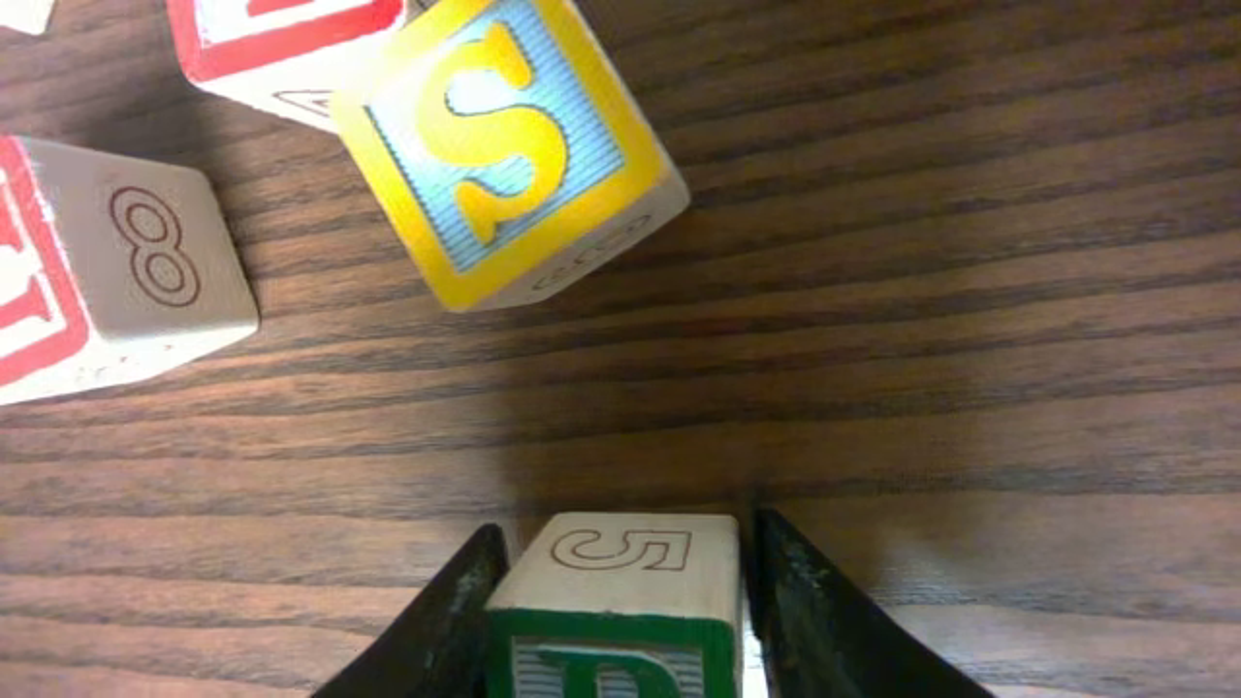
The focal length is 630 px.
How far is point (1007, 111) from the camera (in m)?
0.085
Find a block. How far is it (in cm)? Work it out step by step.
Pixel: (514, 163)
Edge pixels: (388, 215), (617, 73)
Size in pixels = √((617 − 388)² + (215 − 73)²) = 269 px
True size ≈ 3.0 cm
Depth = focal length × true size ÷ size in pixels = 630 × 3.0 ÷ 269 = 7.0 cm
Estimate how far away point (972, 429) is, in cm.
9.0
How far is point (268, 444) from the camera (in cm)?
11.4
